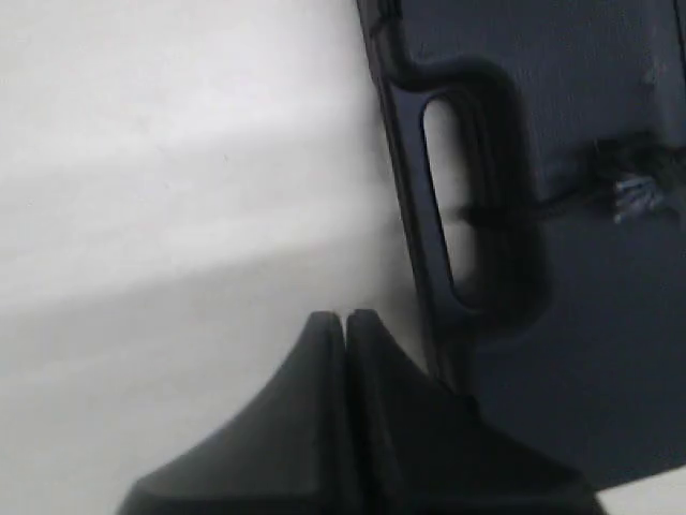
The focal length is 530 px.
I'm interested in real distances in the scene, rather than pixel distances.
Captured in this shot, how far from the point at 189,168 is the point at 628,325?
19.9cm

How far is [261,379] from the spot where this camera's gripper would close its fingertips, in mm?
152

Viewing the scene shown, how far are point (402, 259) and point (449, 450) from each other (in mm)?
200

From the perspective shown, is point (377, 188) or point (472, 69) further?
point (377, 188)

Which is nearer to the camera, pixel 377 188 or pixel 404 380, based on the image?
pixel 404 380

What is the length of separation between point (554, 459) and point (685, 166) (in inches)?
4.93

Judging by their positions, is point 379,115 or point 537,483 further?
point 379,115

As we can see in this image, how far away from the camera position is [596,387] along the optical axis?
213 millimetres

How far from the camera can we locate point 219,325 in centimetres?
25.4

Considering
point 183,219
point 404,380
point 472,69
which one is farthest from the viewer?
point 183,219

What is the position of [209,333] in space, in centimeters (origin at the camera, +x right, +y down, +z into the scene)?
(-6.3, 4.8, 25.4)

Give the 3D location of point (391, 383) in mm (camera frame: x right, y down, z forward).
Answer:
(8, 23, 83)

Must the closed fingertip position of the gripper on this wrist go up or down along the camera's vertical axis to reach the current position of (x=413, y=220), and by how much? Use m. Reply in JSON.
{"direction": "up", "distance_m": 0.037}

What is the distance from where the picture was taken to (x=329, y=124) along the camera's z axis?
0.25 m

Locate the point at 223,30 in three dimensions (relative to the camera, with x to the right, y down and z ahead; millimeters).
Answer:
(-53, -91, 239)

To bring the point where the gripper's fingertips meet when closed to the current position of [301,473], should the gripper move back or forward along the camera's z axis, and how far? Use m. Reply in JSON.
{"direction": "back", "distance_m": 0.063}

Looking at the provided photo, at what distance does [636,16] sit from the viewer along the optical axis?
19.8 cm

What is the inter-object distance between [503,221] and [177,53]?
16.0 cm

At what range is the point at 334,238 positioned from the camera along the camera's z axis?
25.6 centimetres

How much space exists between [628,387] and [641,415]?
15 mm

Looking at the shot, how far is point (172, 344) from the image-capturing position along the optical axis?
253 mm

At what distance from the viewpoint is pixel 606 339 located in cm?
21.0

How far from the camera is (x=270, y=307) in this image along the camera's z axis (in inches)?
10.09

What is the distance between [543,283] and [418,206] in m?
0.06

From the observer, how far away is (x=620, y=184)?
7.90 inches

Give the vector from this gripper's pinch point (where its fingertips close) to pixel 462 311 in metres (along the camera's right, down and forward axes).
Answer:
(0.049, 0.000, 0.099)

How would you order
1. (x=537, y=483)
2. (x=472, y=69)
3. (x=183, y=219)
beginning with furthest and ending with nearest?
(x=183, y=219) > (x=472, y=69) > (x=537, y=483)
